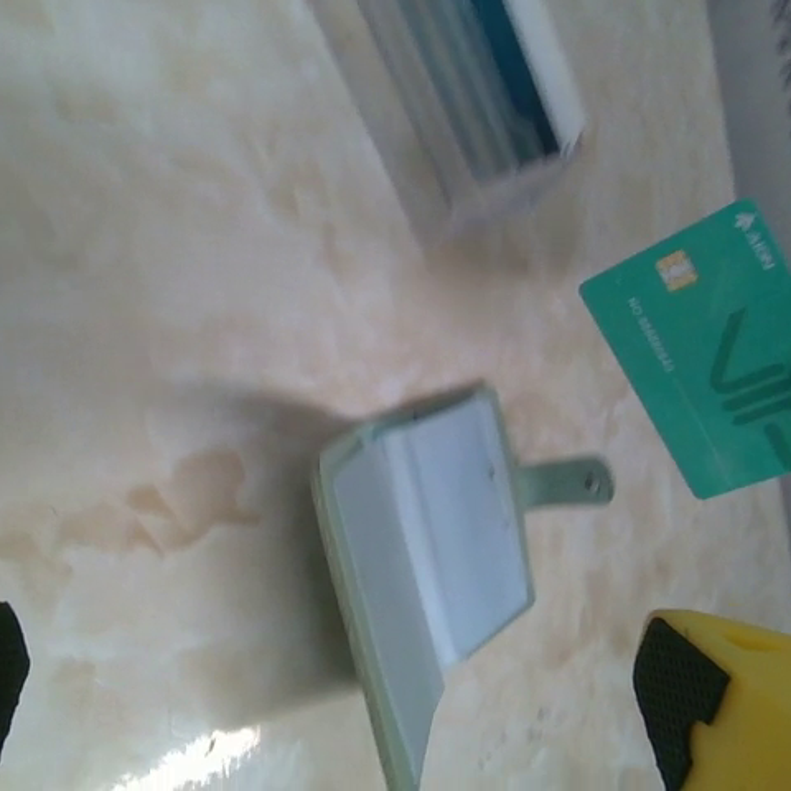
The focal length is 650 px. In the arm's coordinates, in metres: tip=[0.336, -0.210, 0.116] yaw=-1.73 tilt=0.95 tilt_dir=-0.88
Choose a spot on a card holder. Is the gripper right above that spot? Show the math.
Card holder: at (429, 552)
Where the gripper would land: (62, 588)
Error right in the image ≈ 0.136 m
Error up in the image ≈ 0.008 m
Image right, in the arm's axes = (cos(yaw), sin(yaw)) = (cos(-1.73), sin(-1.73)) = (-0.159, -0.987)
Image up, in the arm's axes = (-sin(yaw), cos(yaw)) = (0.987, -0.159)
Move = error right × image right + error up × image up = 0.136 × (-0.159, -0.987) + 0.008 × (0.987, -0.159) = (-0.014, -0.136) m
New position = tip + move = (0.336, -0.210) + (-0.014, -0.136) = (0.322, -0.346) m
Length of the move = √((-0.014)² + (-0.136)²) = 0.137 m
Lined up (within 0.02 m)? 0.137 ≥ 0.02, so no
